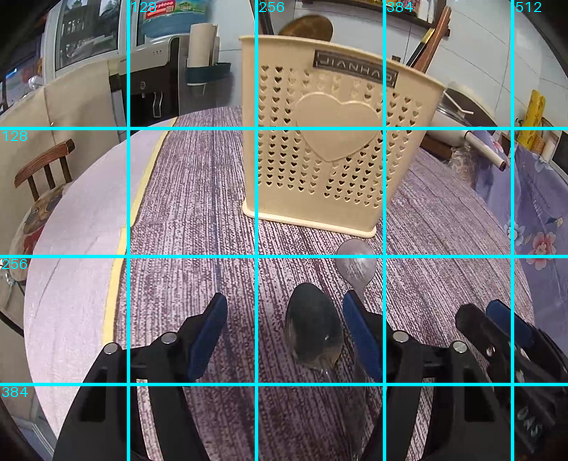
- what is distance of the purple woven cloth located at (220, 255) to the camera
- It's about 16.7 centimetres away.
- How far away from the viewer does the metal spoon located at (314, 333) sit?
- About 11.5 centimetres from the camera.
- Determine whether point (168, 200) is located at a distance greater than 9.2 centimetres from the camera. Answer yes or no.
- Yes
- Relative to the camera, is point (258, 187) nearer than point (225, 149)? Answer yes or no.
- Yes
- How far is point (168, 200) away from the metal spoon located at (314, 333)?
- The distance is about 19.0 centimetres.
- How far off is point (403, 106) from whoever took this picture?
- Around 10.6 centimetres.
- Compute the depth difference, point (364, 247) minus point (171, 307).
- Approximately 3.6 centimetres.
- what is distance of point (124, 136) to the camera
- About 68.3 centimetres from the camera.
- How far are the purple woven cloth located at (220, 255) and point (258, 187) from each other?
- roughly 6.4 centimetres
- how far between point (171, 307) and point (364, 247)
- Roughly 15.1 centimetres in a straight line.
